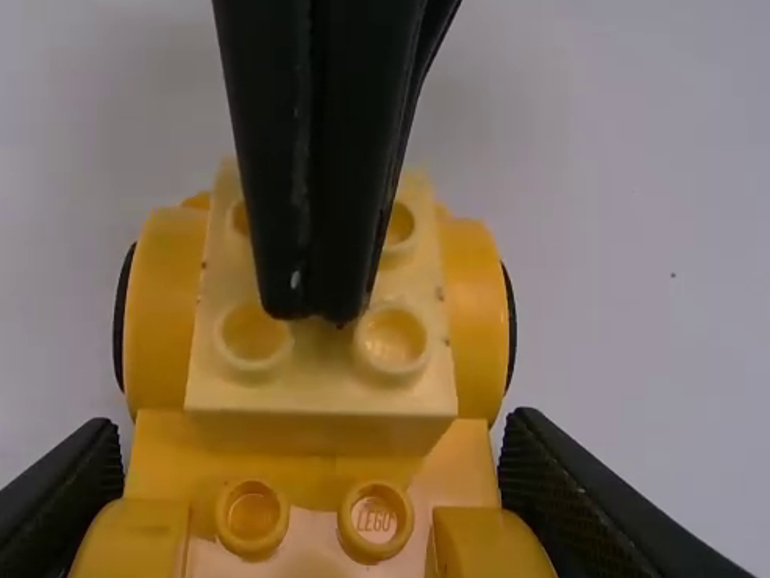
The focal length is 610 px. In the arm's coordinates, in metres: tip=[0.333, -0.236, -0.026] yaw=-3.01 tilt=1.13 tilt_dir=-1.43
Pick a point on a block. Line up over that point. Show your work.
Block: at (319, 394)
Spot straight below the gripper: (311, 449)
Error right in the image ≈ 0.002 m
Error up in the image ≈ -0.002 m
Image right, in the arm's axes = (cos(yaw), sin(yaw)) = (cos(-3.01), sin(-3.01)) = (-0.991, -0.131)
Image up, in the arm's axes = (-sin(yaw), cos(yaw)) = (0.131, -0.991)
Move = error right × image right + error up × image up = 0.002 × (-0.991, -0.131) + (-0.002) × (0.131, -0.991) = (-0.002, 0.002) m
New position = tip + move = (0.333, -0.236) + (-0.002, 0.002) = (0.331, -0.234) m
Distance to move = √((-0.002)² + 0.002²) = 0.003 m
Lined up to begin with (within 0.02 m)? 0.003 < 0.02, so yes
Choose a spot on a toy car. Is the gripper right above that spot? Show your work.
Toy car: at (166, 331)
Spot straight below the gripper: (311, 449)
Error right in the image ≈ -0.020 m
Error up in the image ≈ 0.010 m
Image right, in the arm's axes = (cos(yaw), sin(yaw)) = (cos(-3.01), sin(-3.01)) = (-0.991, -0.131)
Image up, in the arm's axes = (-sin(yaw), cos(yaw)) = (0.131, -0.991)
Move = error right × image right + error up × image up = -0.020 × (-0.991, -0.131) + 0.010 × (0.131, -0.991) = (0.021, -0.007) m
New position = tip + move = (0.333, -0.236) + (0.021, -0.007) = (0.354, -0.243) m
Distance to move = √(0.021² + (-0.007)²) = 0.022 m
Lined up (within 0.02 m)? 0.022 ≥ 0.02, so no
